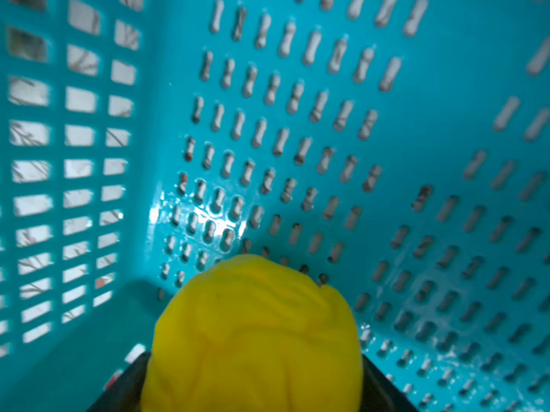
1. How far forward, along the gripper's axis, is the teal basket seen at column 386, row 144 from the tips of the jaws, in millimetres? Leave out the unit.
30
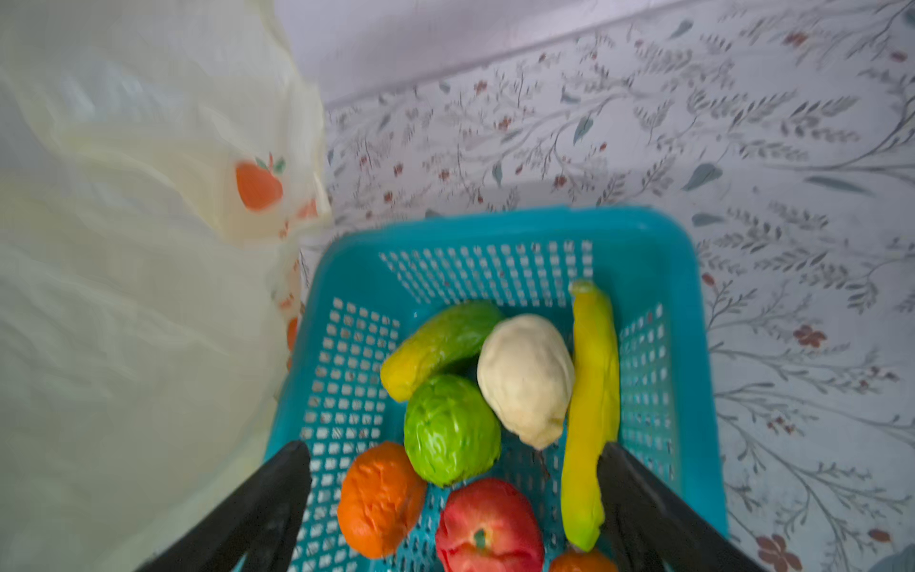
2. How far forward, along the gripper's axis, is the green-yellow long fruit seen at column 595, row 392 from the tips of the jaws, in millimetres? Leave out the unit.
105
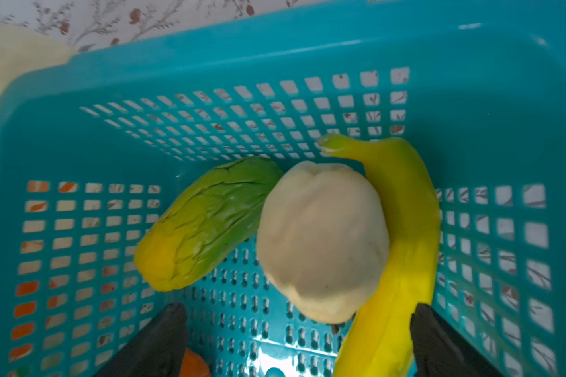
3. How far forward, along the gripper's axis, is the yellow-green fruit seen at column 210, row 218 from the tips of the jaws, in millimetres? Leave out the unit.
72
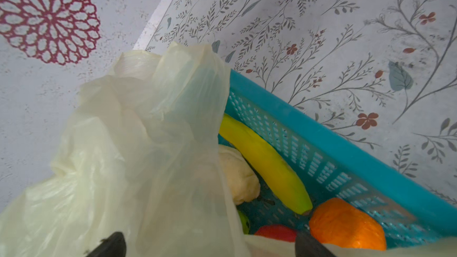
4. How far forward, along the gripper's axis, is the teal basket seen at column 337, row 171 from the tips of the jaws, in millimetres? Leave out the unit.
47
